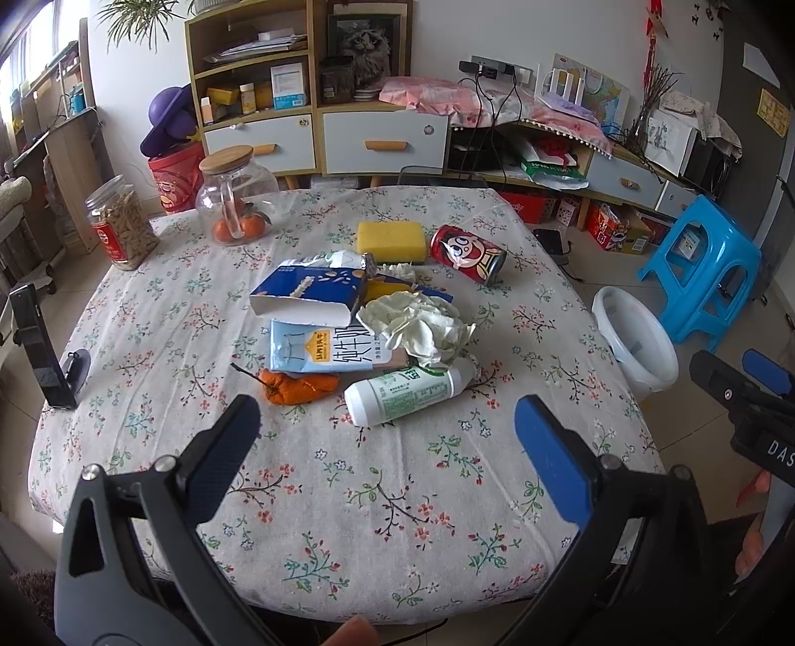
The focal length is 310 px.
When rendering a z-buffer whose values increase with distance from the camera, which has the larger value, the yellow sponge or the orange peel? Answer: the yellow sponge
Suppose someone insists the yellow sponge is not farther from the camera than the white-green bottle at <408, 390>. Are they right or wrong? Answer: wrong
